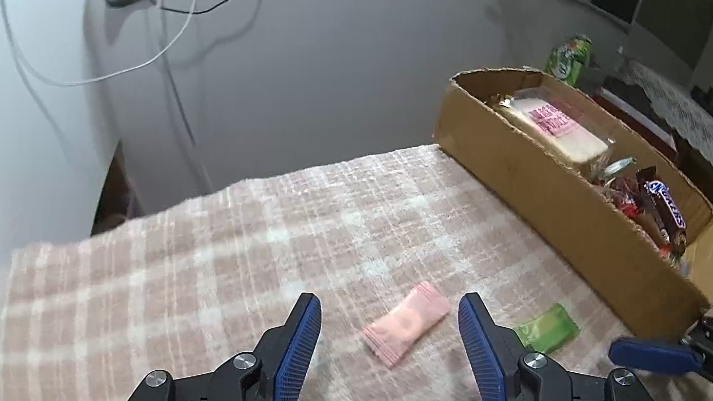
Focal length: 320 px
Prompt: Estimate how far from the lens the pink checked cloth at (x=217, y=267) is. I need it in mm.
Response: 156 mm.

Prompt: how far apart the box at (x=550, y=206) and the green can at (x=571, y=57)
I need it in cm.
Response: 79.5 cm.

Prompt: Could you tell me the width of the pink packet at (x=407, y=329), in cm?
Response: 2.1 cm.

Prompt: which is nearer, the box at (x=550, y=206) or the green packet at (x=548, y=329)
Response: The green packet.

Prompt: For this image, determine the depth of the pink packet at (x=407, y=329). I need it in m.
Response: 0.148 m.

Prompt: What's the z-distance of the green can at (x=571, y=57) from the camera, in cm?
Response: 70.2 cm.

